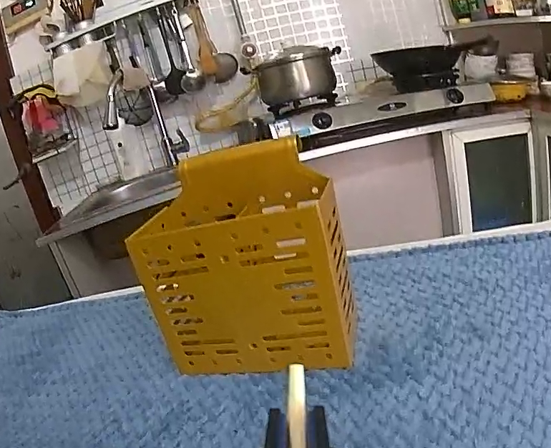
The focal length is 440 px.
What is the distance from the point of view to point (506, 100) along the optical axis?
4.397 feet

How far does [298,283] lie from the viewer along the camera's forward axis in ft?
1.00

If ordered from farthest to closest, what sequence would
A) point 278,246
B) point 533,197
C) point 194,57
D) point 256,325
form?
point 194,57 > point 533,197 > point 256,325 > point 278,246

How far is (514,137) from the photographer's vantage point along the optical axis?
1211 millimetres

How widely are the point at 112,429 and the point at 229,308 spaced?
0.459ft

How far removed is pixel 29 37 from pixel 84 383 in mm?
1661

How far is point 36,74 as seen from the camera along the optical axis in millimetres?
1539

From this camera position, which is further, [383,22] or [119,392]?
[383,22]

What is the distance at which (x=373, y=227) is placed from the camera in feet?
4.32

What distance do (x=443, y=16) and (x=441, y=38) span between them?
0.10 metres

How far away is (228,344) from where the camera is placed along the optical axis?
338mm

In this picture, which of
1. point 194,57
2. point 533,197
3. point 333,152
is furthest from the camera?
point 194,57

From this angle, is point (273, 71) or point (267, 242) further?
point (273, 71)

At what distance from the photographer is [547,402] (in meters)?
0.23

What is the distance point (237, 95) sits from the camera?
1637 millimetres

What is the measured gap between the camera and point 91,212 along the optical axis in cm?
120.5

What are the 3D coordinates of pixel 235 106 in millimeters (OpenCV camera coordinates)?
(-151, -449, 1638)

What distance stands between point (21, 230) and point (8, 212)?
104 mm

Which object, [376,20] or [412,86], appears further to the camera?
[376,20]

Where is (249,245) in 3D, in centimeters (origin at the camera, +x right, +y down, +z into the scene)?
(-1.8, 1.4, 30.1)

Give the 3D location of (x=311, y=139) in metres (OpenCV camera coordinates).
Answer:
(0.099, -0.237, 1.219)

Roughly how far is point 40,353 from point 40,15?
1544mm

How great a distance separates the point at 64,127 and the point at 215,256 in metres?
1.57
